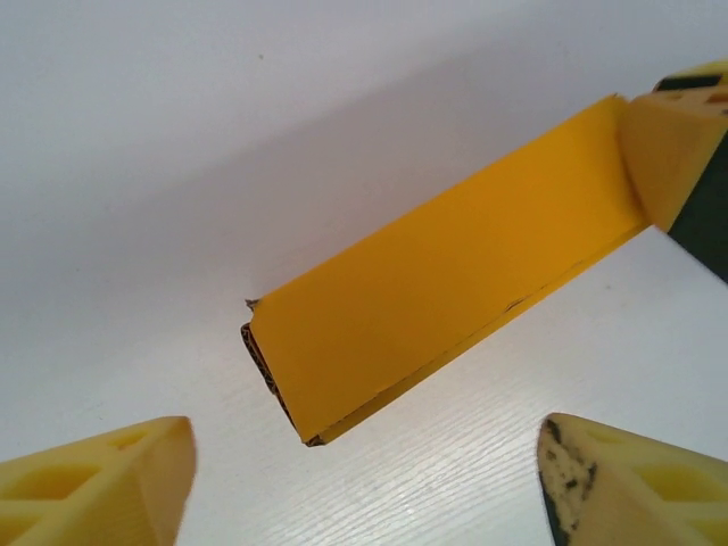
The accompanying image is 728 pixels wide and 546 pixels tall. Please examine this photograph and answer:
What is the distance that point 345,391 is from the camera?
0.465 ft

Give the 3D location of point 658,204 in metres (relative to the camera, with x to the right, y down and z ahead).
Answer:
(0.094, -0.022, 0.140)

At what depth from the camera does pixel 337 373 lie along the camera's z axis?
0.142 m

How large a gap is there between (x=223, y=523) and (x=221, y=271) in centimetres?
12.4

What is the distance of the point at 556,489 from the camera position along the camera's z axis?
8.4 centimetres

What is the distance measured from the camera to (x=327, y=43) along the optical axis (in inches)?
9.55

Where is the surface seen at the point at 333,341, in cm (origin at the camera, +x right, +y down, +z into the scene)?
(-0.8, 2.2, 14.3)

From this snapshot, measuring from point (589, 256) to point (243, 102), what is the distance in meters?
0.182

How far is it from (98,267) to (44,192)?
45mm

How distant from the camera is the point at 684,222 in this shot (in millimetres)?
131

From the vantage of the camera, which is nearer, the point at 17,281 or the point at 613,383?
the point at 17,281

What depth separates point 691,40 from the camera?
0.914ft

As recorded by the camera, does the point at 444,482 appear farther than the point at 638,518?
Yes

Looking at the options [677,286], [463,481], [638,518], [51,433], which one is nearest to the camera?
[638,518]

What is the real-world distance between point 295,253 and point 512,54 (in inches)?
6.79

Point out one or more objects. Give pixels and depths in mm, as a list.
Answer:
- paper box (444, 273): 147 mm

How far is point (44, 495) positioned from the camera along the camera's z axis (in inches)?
2.76

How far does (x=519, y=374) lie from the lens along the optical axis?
9.63 inches
